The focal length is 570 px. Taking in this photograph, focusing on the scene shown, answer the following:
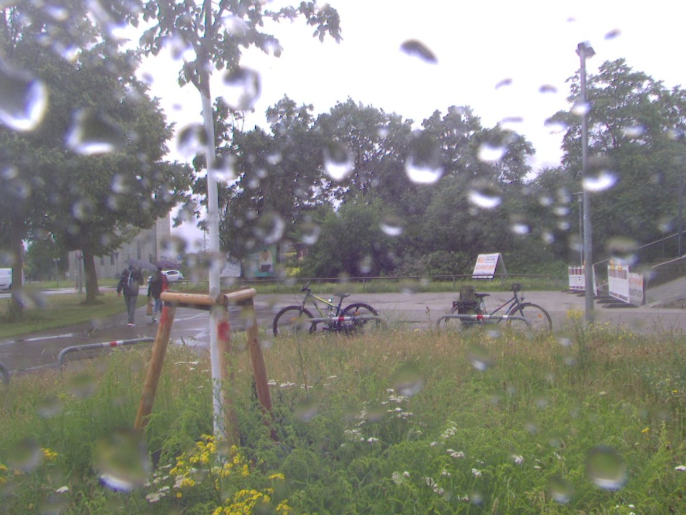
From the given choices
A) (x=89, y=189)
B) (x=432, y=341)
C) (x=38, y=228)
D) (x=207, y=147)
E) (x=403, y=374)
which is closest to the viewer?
(x=207, y=147)

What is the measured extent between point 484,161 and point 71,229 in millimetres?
29034

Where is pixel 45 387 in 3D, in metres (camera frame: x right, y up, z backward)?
(-3.07, -1.30, -6.05)

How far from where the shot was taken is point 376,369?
21.3 ft

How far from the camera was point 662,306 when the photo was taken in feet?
47.9

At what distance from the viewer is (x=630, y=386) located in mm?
5334

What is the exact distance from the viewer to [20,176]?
1598 centimetres

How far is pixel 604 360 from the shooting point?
20.6ft

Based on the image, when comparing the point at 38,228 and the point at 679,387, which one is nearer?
the point at 679,387

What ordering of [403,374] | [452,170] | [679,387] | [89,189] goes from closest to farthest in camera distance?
[679,387] < [403,374] < [89,189] < [452,170]

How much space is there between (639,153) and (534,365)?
3884 cm

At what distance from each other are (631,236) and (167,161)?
3239cm

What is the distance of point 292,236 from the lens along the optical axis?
1866 inches

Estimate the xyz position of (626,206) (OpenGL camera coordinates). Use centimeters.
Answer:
(1874, 324, -3736)

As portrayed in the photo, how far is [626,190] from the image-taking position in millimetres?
38243

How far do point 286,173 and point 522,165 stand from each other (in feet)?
71.0

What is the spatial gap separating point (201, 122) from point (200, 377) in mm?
3786

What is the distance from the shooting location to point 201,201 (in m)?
51.8

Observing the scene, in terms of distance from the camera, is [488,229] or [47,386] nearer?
[47,386]

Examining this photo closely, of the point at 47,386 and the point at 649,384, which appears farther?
the point at 47,386

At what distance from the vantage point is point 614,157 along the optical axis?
4149 cm

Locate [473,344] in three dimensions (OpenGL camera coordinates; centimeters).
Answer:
(164, -105, -713)

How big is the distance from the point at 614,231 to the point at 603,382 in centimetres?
3954
